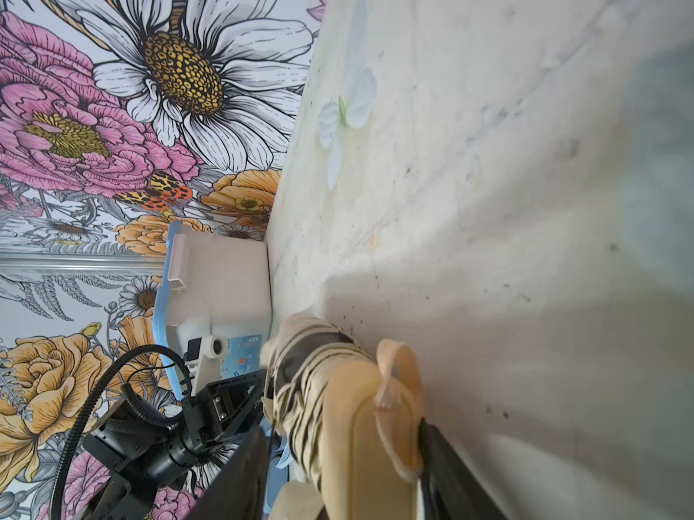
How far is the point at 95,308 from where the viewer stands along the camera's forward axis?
0.776 meters

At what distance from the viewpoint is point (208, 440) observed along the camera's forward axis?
0.332 m

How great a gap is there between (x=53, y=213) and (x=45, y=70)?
1.241ft

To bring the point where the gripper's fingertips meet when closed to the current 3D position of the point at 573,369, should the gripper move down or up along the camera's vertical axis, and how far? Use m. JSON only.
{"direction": "up", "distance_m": 0.029}

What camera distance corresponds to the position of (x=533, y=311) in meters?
0.082

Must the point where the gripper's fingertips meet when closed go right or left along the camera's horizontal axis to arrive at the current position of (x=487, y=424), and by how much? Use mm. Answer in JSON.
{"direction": "right", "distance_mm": 47}

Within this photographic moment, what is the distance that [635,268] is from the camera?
0.203 feet

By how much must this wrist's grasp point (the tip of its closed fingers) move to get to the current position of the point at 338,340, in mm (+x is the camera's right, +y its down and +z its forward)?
(-4, -16, 54)

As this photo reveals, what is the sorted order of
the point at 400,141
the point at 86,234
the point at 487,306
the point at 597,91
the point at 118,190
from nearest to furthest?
the point at 597,91 → the point at 487,306 → the point at 400,141 → the point at 118,190 → the point at 86,234

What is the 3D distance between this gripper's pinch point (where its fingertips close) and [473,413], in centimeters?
4.6

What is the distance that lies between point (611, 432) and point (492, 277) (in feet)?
0.148

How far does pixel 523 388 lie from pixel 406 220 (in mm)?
83

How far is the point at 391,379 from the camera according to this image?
0.092m

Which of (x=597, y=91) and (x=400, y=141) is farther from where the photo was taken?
(x=400, y=141)

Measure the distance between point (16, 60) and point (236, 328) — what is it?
1.323 ft

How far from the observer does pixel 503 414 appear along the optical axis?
0.295ft

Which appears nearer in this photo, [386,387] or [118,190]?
[386,387]

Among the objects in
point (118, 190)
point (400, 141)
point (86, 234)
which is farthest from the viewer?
point (86, 234)

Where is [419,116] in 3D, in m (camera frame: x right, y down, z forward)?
(0.033, -0.061, 0.137)

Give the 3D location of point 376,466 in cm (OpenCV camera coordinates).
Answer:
(0.9, 5.7, 8.4)

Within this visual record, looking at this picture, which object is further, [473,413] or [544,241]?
[473,413]

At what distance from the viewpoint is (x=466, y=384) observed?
0.104 m

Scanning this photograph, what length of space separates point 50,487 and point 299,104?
97.0 centimetres

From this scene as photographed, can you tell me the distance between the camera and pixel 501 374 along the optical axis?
0.091 metres

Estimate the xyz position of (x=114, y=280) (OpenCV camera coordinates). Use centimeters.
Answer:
(-65.4, 5.4, 81.0)

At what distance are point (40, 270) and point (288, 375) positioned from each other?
98.6 cm

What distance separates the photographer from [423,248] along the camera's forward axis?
0.131 metres
